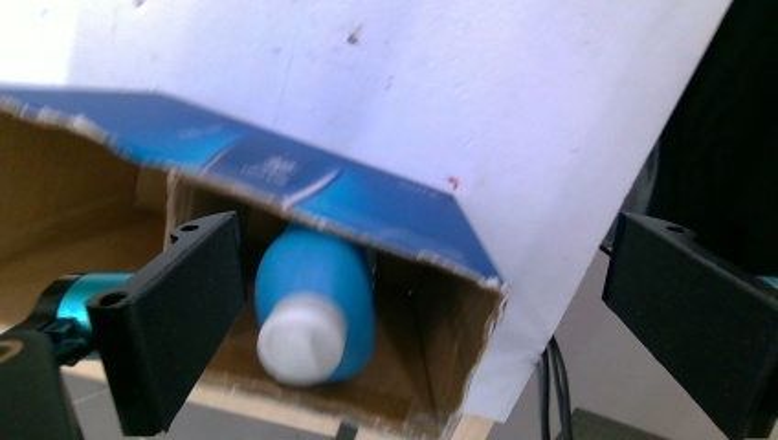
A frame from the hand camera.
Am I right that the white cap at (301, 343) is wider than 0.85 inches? Yes.
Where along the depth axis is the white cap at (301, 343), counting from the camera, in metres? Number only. 0.150
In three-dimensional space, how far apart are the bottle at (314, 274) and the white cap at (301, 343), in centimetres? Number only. 2.9
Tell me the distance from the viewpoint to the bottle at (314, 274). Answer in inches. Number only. 6.5
